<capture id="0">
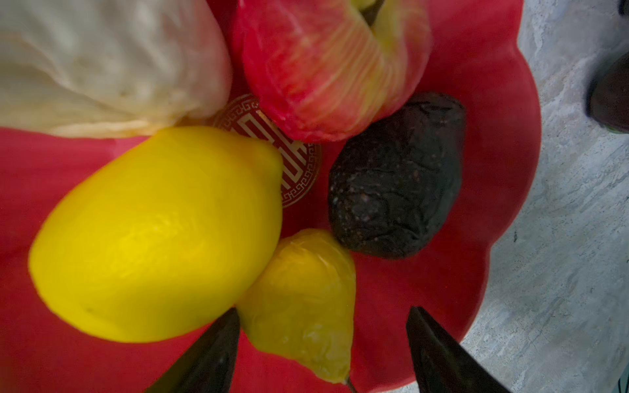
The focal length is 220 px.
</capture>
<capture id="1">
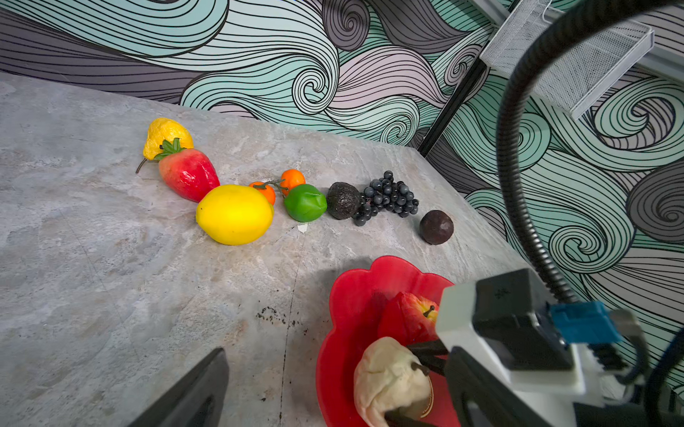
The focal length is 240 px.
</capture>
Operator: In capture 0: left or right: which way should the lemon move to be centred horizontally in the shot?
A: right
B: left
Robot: A
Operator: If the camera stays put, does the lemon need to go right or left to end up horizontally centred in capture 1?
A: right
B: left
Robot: A
